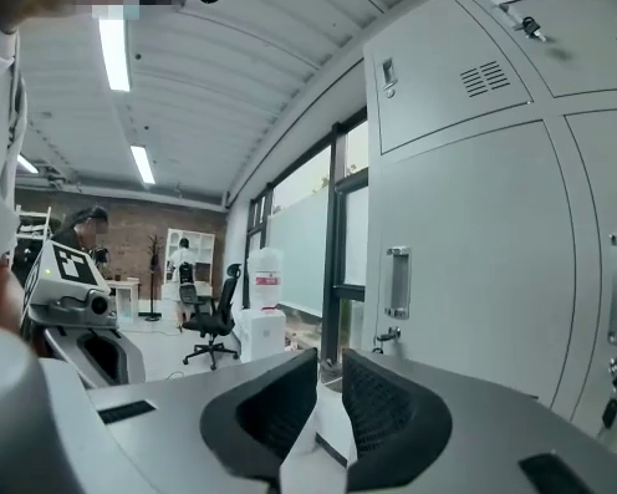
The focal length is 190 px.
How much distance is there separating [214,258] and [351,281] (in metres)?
3.766

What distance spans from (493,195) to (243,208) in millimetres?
4083

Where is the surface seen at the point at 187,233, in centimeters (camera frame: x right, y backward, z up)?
(-270.5, -390.1, 33.3)

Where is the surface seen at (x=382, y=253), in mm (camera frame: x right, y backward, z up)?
(124, -300, -10)

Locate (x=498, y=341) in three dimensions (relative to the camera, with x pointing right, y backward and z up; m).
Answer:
(0.212, -0.135, -0.104)

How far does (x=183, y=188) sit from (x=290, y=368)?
4.831 metres

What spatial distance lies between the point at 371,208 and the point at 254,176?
3.018m

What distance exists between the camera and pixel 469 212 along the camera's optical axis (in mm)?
190

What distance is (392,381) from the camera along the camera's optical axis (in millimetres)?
61

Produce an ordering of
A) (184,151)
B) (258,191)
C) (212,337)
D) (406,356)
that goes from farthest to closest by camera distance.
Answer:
(258,191)
(184,151)
(212,337)
(406,356)

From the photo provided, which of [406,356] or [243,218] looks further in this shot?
[243,218]

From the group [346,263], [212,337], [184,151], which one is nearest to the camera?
[346,263]

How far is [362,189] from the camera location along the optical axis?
1391 millimetres

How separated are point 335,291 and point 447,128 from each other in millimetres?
1343

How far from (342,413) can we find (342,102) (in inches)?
91.88

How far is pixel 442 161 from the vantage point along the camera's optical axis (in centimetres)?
22.7

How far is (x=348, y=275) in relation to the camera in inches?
55.84

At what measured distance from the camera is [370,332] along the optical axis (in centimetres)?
29.5

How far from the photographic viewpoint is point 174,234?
3729 mm

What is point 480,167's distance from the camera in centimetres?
17.9

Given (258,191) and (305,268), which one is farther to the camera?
(258,191)

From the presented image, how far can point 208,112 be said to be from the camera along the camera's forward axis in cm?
183.0

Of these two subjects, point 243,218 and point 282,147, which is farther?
point 243,218
